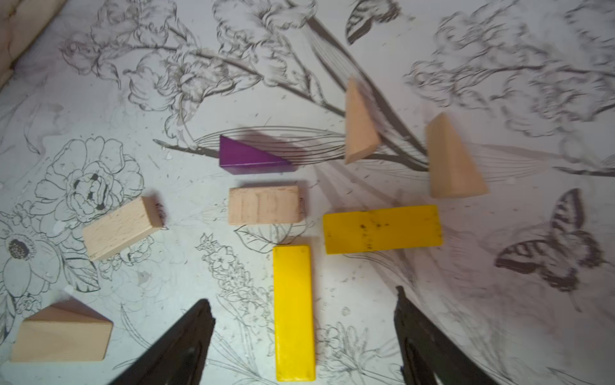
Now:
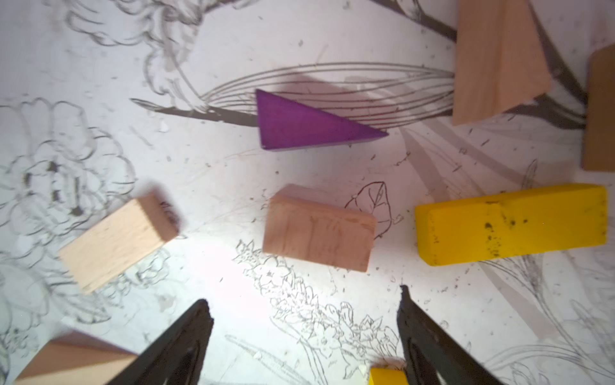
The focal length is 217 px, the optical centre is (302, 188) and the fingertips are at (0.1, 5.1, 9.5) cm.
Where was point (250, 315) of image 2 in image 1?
[202, 293]
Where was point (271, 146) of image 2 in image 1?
[226, 165]
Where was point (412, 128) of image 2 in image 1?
[321, 165]
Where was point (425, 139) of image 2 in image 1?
[329, 172]
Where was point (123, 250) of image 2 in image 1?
[124, 230]
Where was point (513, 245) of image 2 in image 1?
[380, 241]
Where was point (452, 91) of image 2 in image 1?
[344, 145]
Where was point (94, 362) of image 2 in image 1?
[79, 321]
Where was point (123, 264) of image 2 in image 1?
[121, 240]
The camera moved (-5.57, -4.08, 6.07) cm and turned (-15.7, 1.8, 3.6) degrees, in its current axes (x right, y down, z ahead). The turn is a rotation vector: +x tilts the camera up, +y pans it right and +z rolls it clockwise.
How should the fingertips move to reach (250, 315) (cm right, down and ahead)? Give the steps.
In image 1: (202, 293)
Lens distortion: small
Without the rotation = (202, 293) rotated by (15.7, -1.8, -3.6) degrees = (208, 233)
Parallax in y = 233 - 315 = -82 px
Pixels from centre = 233 - 188 = 45 px
Depth = (focal length · move down - pixels from centre · move ahead) / parallax = (217 · (-4.08) - 45 · 6.07) / (-82) = (-885.36 - 273.15) / (-82) = -1158.51 / (-82) = 14.1 cm
Right of the camera ≈ -3.4 cm
Down from the camera ≈ 7.7 cm
From the fingertips = (right, down, depth) - fingertips = (-3.4, 7.7, 14.1) - (0.1, 5.1, 9.5) = (-3.5, 2.6, 4.6) cm
Would the fingertips close on that exact spot? no
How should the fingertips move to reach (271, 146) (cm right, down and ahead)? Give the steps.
In image 1: (226, 165)
Lens distortion: small
Without the rotation = (226, 165) rotated by (15.7, -1.8, -3.6) degrees = (209, 106)
Parallax in x = 209 - 271 = -62 px
Pixels from centre = 209 - 302 = -93 px
Depth = (focal length · move right - pixels from centre · move ahead) / parallax = (217 · (-5.57) - (-93) · 6.07) / (-62) = (-1208.69 - (-564.51)) / (-62) = -644.18 / (-62) = 10.4 cm
Right of the camera = (x - centre x) · depth / focal length = (271 - 302) · 10.4 / 217 = -1.5 cm
Down from the camera = (y - centre y) · depth / focal length = (146 - 188) · 10.4 / 217 = -2.0 cm
From the fingertips = (right, down, depth) - fingertips = (-1.5, -2.0, 10.4) - (0.1, 5.1, 9.5) = (-1.6, -7.1, 0.9) cm
Would the fingertips close on that exact spot? no
